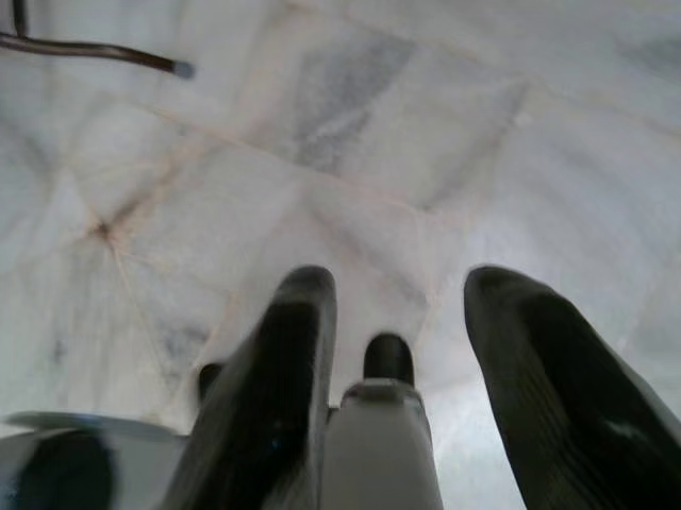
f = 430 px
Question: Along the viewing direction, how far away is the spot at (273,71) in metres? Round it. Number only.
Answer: 0.71

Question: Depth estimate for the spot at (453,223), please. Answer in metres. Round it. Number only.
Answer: 0.63

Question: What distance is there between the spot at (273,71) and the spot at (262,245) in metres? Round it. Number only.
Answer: 0.29

